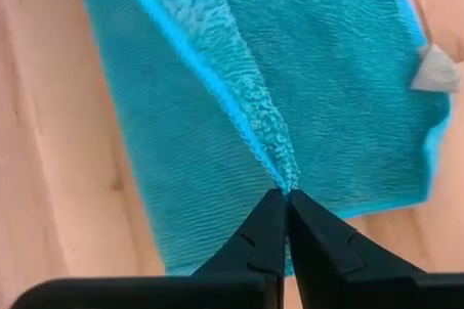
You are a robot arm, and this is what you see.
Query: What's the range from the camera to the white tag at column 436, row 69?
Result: 164 mm
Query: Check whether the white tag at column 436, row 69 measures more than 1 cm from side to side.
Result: yes
